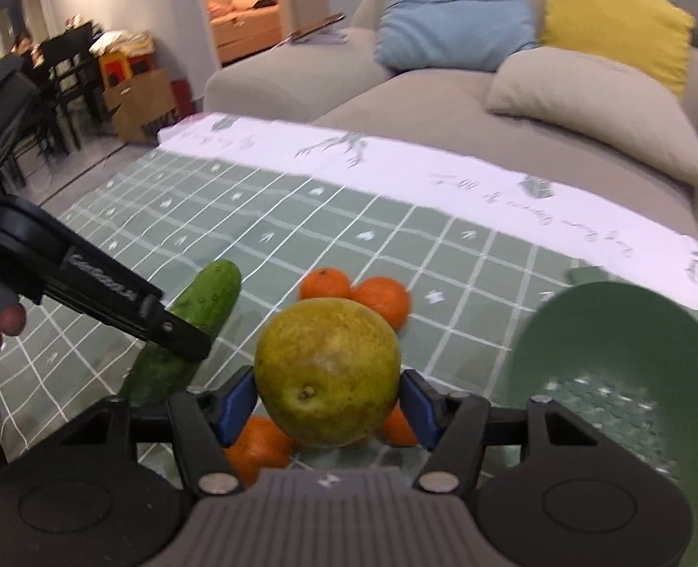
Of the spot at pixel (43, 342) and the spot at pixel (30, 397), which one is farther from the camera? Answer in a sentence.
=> The spot at pixel (43, 342) is deeper.
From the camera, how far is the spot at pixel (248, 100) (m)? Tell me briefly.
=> Depth: 0.698 m.
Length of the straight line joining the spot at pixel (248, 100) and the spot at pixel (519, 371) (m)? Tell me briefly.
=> 0.726 m
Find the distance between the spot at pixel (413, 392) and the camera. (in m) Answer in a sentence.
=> That's 0.114 m.
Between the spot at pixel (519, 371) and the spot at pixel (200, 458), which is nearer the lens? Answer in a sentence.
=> That would be the spot at pixel (200, 458).
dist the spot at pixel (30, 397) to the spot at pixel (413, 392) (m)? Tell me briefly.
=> Straight line: 0.350 m.
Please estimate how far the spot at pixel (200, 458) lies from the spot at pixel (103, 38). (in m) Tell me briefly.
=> Approximately 2.545 m.
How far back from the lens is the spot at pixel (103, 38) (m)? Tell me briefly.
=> Roughly 1.531 m from the viewpoint.
